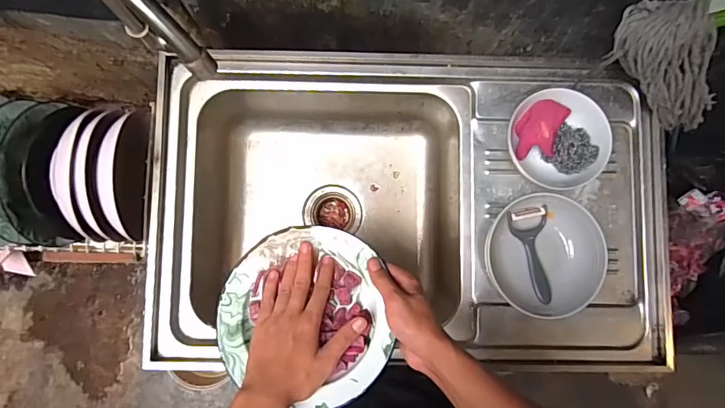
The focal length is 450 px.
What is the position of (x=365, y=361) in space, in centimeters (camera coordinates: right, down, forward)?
(0.4, 17.9, 51.9)

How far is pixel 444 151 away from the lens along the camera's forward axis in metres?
0.82

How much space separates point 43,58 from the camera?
930mm

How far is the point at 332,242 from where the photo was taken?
573 mm

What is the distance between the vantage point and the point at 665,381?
1437mm

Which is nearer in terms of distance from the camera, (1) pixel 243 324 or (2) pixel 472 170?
(1) pixel 243 324

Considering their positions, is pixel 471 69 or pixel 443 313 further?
pixel 443 313

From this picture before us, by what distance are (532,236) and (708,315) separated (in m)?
0.62

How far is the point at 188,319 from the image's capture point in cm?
69.0

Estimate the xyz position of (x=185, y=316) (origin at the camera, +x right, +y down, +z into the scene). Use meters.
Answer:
(-0.267, 0.170, 0.688)

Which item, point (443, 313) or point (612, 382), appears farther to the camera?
point (612, 382)

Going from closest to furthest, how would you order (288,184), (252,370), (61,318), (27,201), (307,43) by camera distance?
(252,370) < (27,201) < (307,43) < (288,184) < (61,318)

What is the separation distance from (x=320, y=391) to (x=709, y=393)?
1.52m

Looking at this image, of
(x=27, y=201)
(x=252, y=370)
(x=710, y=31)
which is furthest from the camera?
(x=27, y=201)

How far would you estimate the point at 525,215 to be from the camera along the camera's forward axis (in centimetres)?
67.8

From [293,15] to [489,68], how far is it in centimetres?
31.1

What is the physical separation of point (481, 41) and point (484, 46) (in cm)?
1.5

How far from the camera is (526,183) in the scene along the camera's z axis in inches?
28.04

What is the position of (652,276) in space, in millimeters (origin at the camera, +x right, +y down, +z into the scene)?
(441, 110, 692)

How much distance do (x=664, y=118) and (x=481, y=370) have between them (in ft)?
1.66

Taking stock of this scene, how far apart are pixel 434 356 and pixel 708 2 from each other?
1.716ft

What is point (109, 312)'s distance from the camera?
139.9 centimetres

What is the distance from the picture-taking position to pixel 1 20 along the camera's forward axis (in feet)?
2.52
